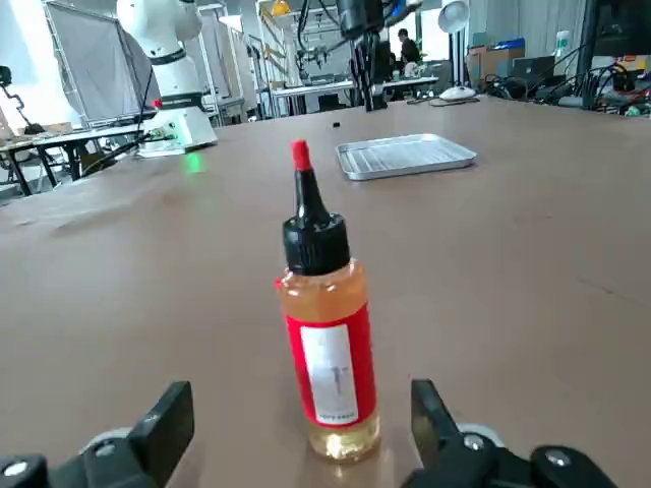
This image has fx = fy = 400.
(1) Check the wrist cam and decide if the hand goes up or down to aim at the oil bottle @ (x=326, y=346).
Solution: up
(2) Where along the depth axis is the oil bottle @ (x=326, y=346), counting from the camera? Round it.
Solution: ~14 cm
